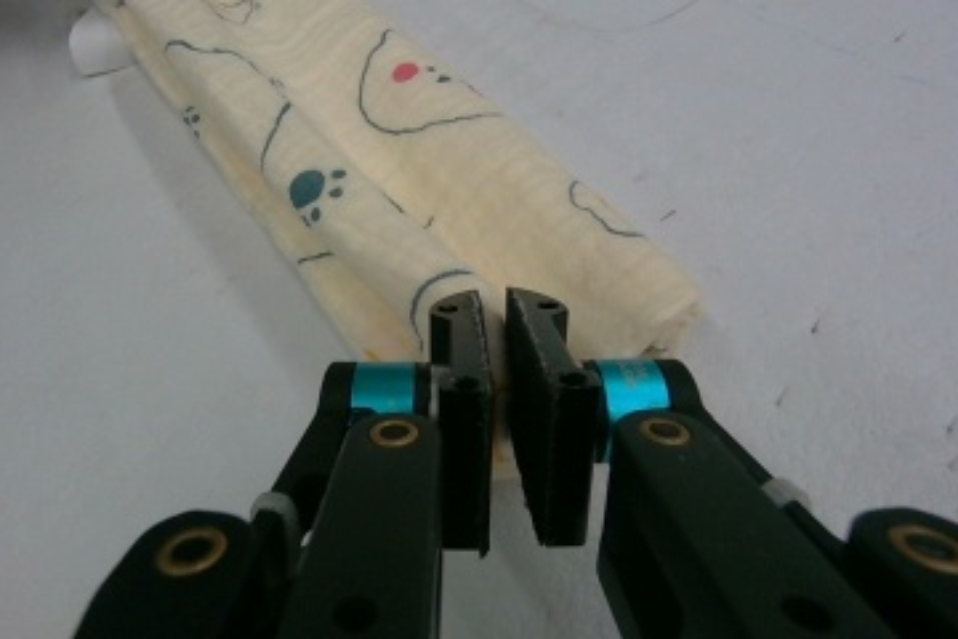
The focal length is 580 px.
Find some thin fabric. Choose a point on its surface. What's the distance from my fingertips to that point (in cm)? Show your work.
Where the fingertips would meet: pixel (478, 352), depth ≈ 11.2 cm
Thin fabric: pixel (384, 153), depth ≈ 17.2 cm
Forward = object depth − fingertip depth = 17.2 − 11.2 = 6.0 cm
Right of the fingertips ≈ -2.3 cm
Down from the fingertips ≈ -5.6 cm
Total distance = √(forward² + right² + down²) = √(6.0² + (-2.3)² + (-5.6)²) = 8.5 cm
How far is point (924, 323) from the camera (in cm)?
11.7
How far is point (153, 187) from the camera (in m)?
0.197
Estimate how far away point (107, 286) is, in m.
0.176
